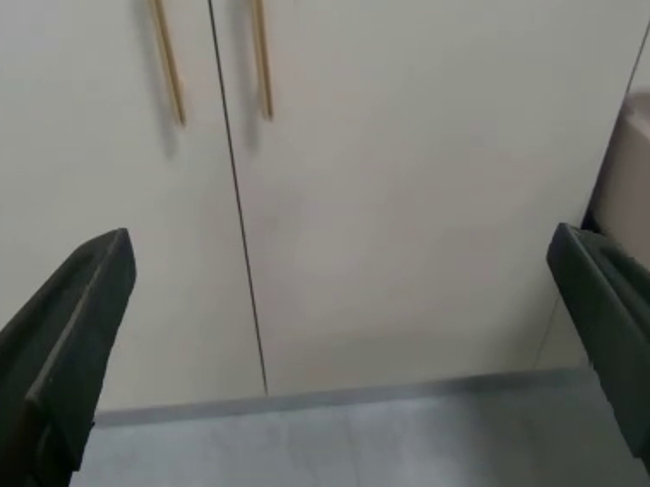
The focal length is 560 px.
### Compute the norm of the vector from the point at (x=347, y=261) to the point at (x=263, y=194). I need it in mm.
139 millimetres

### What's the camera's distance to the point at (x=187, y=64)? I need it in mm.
510 millimetres

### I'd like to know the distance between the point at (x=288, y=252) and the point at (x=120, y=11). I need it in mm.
305 millimetres

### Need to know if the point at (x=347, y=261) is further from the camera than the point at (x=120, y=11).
yes

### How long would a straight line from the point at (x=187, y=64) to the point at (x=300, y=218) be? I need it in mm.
203 millimetres

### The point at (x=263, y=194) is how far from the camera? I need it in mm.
603 millimetres

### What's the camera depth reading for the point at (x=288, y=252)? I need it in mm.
657 millimetres

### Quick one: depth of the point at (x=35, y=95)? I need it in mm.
506 millimetres

